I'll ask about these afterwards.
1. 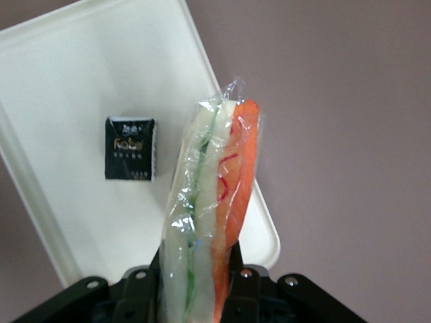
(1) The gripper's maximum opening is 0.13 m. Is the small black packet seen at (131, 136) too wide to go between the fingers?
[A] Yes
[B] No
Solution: B
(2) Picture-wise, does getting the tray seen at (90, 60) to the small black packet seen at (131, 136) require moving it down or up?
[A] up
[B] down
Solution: B
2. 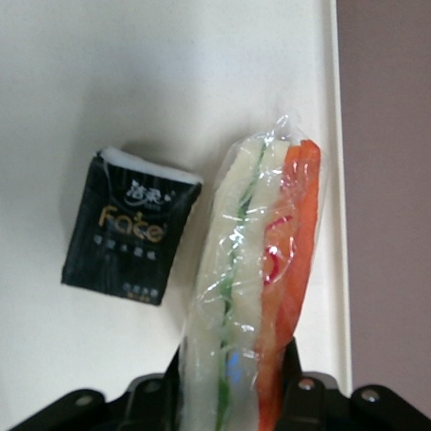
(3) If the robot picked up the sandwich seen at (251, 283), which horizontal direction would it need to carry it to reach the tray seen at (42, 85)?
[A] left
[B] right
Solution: A
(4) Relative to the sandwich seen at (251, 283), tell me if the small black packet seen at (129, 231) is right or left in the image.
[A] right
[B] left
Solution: B
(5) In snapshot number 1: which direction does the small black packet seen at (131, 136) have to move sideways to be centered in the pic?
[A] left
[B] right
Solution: B
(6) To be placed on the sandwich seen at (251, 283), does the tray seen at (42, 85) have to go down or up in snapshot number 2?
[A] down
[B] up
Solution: A
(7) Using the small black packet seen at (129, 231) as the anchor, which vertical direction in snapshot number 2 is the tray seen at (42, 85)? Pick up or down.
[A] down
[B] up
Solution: B
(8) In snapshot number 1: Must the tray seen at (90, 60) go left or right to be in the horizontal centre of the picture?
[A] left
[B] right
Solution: B
